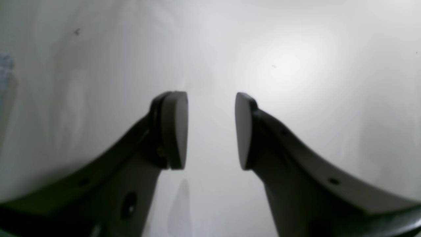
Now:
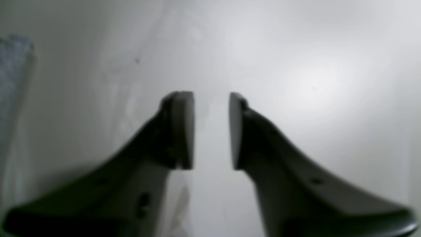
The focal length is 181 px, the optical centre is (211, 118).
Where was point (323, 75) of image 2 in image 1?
[279, 49]
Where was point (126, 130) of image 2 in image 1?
[65, 113]
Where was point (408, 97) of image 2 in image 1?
[353, 71]
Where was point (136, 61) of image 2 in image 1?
[72, 31]
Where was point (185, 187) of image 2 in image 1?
hidden
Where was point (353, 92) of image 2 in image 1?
[306, 66]
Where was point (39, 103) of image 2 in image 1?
out of view
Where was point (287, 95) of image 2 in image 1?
[245, 70]
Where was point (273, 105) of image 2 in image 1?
[232, 80]
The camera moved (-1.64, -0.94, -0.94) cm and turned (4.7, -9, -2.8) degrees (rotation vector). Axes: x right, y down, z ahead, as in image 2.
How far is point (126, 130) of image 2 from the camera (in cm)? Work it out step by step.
Same point in image 1: (65, 113)
Lens distortion: small
Corrected for the turn = (65, 113) rotated by (-4.7, 9, 2.8) degrees = (107, 122)
Shift in x = 107 − 126 = -19 px
Pixels from centre = 107 − 211 = -104 px
Depth = (focal length × move right − pixels from centre × move ahead) / shift = (181 × (-1.64) − (-104) × (-0.94)) / (-19) = (-296.84 − 97.76) / (-19) = -394.6 / (-19) = 20.8 cm
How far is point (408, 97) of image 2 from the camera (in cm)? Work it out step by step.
Same point in image 1: (353, 71)
Lens distortion: small
Corrected for the turn = (353, 71) rotated by (-4.7, 9, 2.8) degrees = (405, 89)
Shift in y = 89 − 97 = -8 px, too small to triangulate
Depth by eye ≈ 24.9 cm
